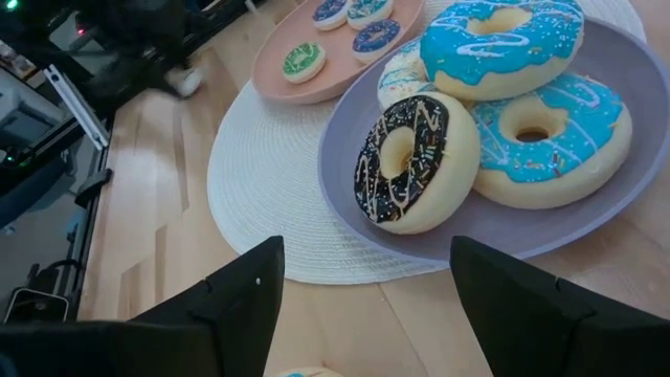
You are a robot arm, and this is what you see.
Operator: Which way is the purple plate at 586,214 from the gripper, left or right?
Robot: Right
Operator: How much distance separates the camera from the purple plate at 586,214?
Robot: 0.154 metres
